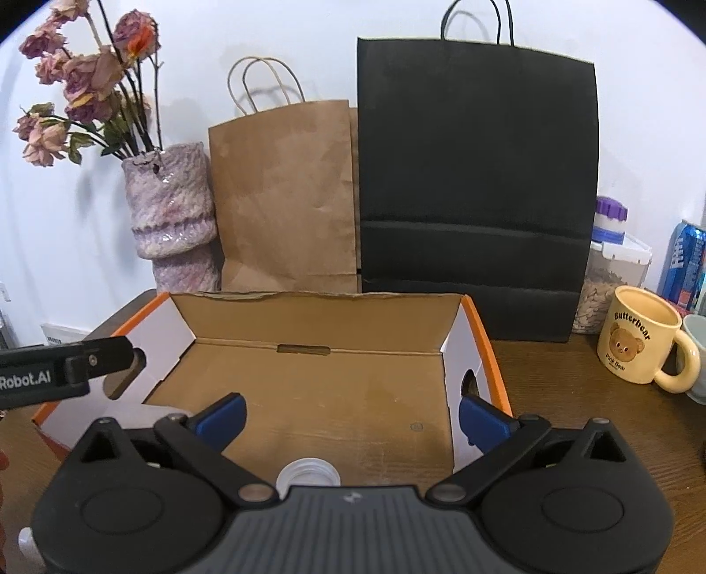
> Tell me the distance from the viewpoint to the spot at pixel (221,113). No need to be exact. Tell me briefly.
15 inches from the camera.
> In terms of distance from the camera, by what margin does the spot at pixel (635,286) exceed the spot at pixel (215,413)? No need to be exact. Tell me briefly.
8 inches farther.
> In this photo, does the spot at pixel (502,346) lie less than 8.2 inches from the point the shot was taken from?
no
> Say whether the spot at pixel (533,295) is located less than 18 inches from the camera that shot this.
yes
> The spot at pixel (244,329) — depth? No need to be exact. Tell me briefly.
It's about 14 inches away.
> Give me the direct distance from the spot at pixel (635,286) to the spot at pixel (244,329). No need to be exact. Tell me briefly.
Approximately 19 inches.
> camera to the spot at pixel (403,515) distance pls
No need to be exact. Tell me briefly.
It's 2 inches away.
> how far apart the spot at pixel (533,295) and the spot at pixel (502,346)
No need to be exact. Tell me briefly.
Around 3 inches.
